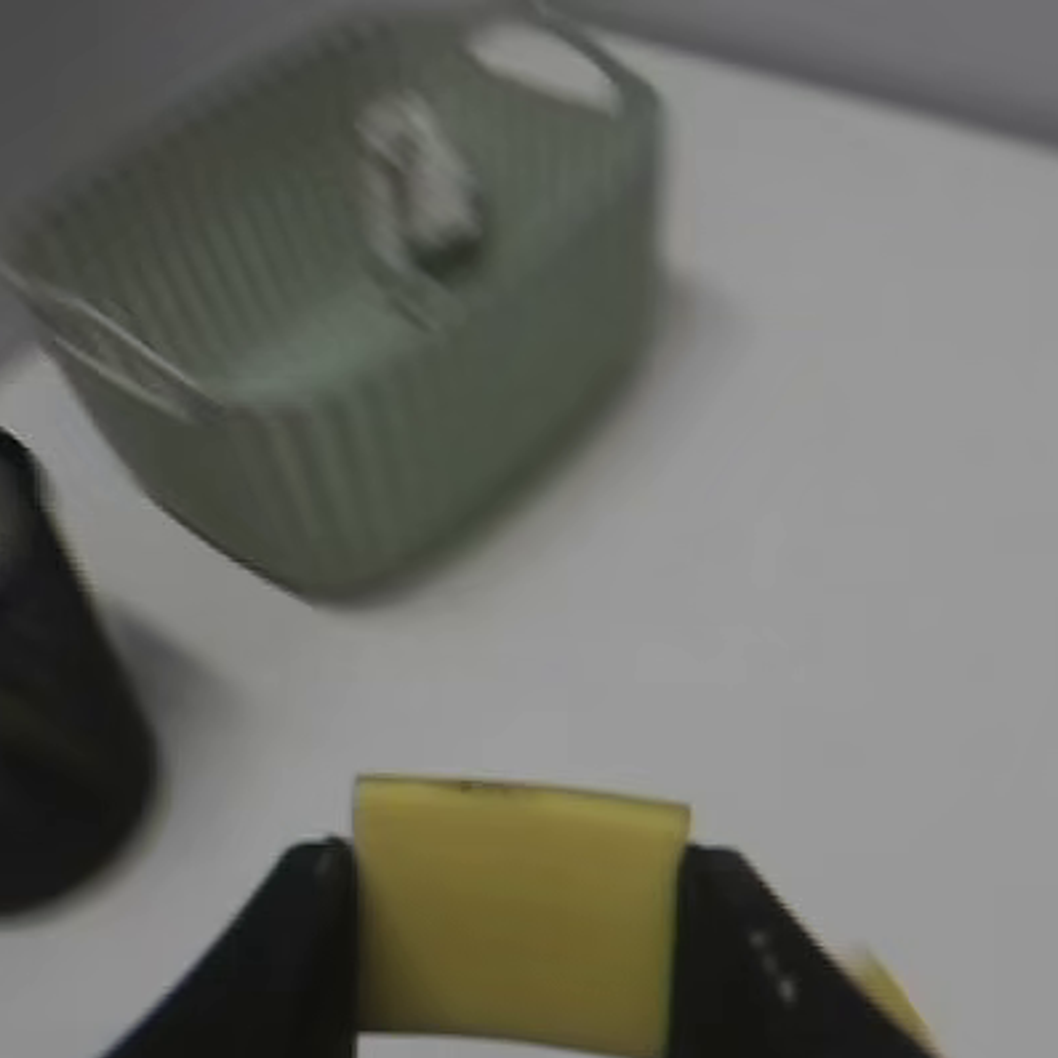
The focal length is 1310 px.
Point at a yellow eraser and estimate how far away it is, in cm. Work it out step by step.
Position in the image: (521, 904)
Opposite edges: (364, 899), (672, 932)
Size in pixels = √((672 − 364)² + (932 − 899)²) = 310 px
True size ≈ 2.6 cm
Depth = focal length × true size ÷ size in pixels = 1310 × 2.6 ÷ 310 = 11.0 cm
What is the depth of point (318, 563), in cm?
39.7
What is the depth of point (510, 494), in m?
0.420
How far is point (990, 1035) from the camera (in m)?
0.298
